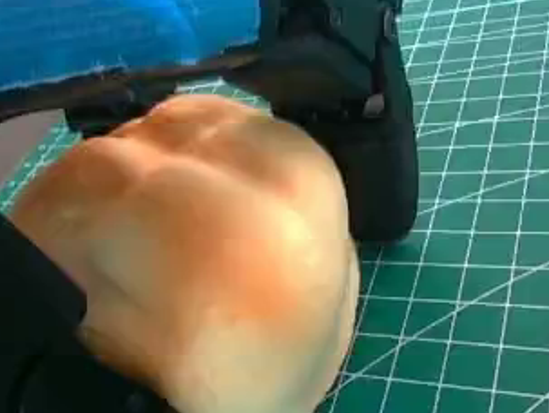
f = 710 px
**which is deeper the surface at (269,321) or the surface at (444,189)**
surface at (444,189)

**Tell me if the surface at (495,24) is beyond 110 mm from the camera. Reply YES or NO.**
YES

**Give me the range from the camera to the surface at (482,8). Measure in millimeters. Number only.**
230

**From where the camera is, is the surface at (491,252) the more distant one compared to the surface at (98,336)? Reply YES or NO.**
YES

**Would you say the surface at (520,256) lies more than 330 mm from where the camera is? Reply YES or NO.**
NO

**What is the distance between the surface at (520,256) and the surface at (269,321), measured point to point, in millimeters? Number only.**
68

